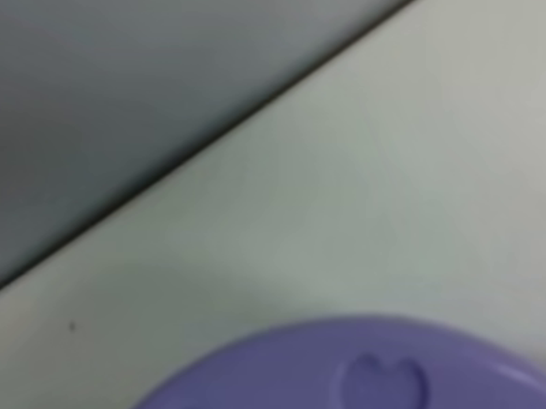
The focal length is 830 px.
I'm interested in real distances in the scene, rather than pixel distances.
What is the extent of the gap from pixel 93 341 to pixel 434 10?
0.252ft

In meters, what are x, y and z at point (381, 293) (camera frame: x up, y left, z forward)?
(-0.014, -0.017, 0.131)

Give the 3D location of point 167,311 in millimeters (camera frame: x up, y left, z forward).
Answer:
(-17, 17, 133)

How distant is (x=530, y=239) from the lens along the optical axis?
0.129m

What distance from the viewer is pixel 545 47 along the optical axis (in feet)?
0.438

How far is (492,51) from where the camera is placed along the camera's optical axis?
0.441 ft

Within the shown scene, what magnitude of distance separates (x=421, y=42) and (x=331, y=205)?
3.0 cm

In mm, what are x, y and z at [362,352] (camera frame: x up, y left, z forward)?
(-14, -9, 79)

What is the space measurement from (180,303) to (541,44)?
0.071 m

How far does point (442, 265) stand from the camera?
13.0 centimetres

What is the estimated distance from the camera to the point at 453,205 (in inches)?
5.17

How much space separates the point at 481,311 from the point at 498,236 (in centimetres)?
1.2

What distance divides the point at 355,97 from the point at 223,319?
0.138 feet

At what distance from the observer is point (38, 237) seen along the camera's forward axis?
140 millimetres

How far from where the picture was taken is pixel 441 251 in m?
0.130

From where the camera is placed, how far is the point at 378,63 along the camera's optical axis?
136mm

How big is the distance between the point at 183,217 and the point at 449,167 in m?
0.044

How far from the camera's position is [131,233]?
135mm
